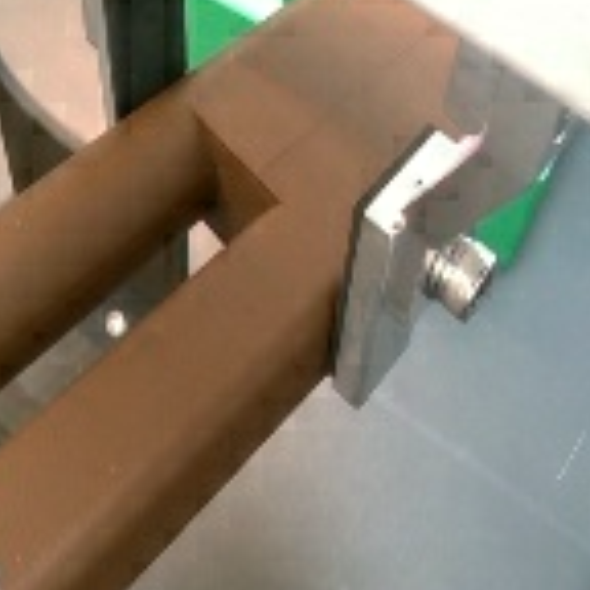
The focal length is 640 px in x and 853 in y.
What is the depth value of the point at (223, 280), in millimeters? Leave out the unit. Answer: 127
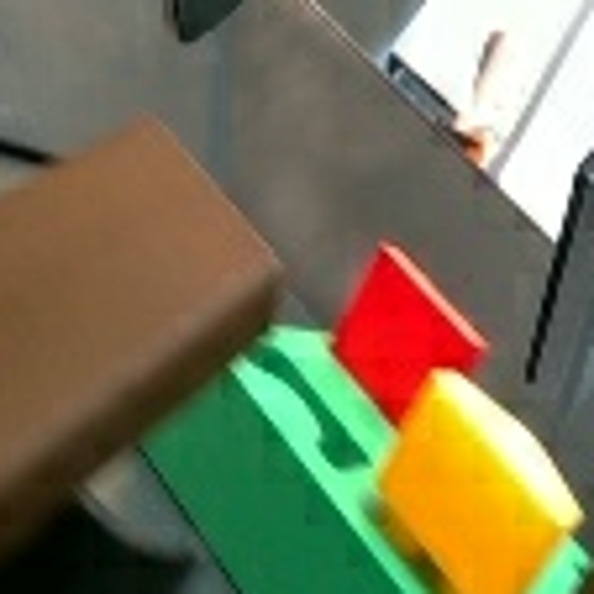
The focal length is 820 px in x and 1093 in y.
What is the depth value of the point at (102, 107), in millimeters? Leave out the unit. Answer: 548
